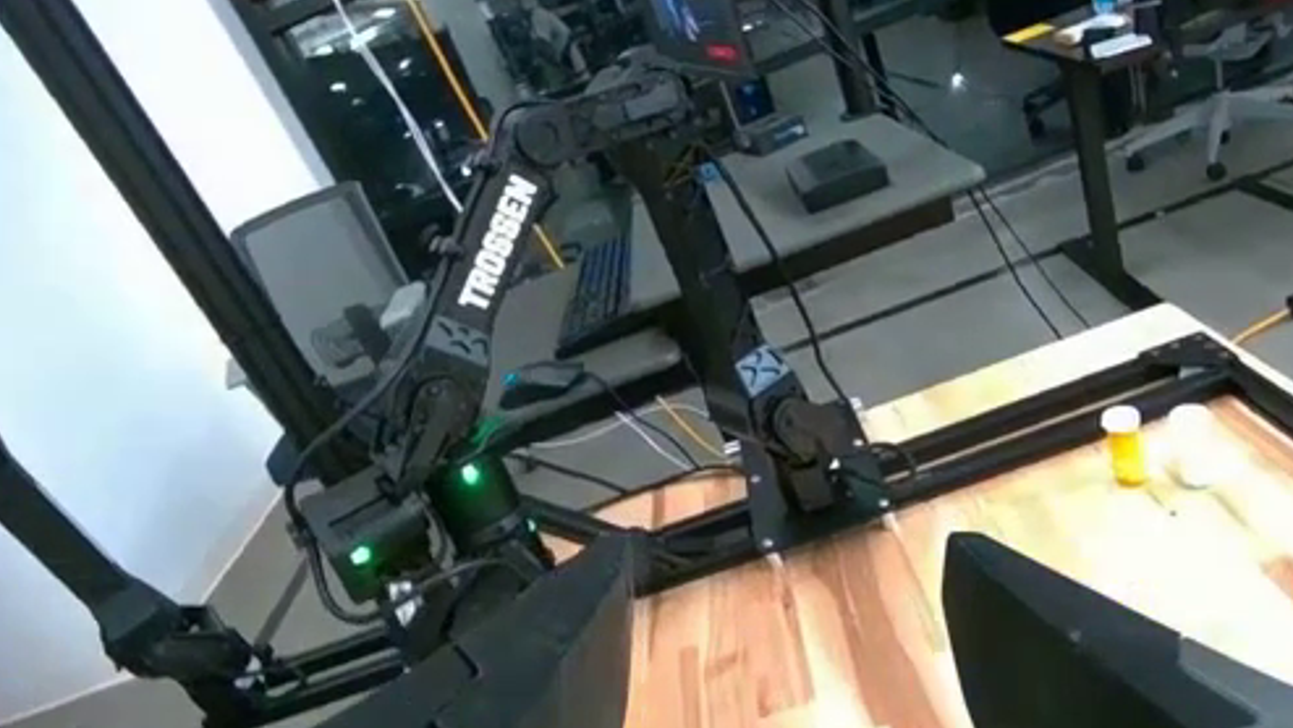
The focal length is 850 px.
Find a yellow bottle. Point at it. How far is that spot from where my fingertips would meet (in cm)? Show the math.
Where the fingertips would meet: at (803, 566), depth ~ 10.9 cm
Yellow bottle: at (1118, 420), depth ~ 65.7 cm
Forward = object depth - fingertip depth = 65.7 - 10.9 = 54.8 cm
Right of the fingertips ~ 29.9 cm
Down from the fingertips ~ -1.9 cm
Total distance = sqrt(forward**2 + right**2 + down**2) = sqrt(54.8**2 + 29.9**2 + (-1.9)**2) = 62.5 cm
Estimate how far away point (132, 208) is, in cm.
59.4
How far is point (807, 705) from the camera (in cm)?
60.2
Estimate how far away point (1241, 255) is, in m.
2.570
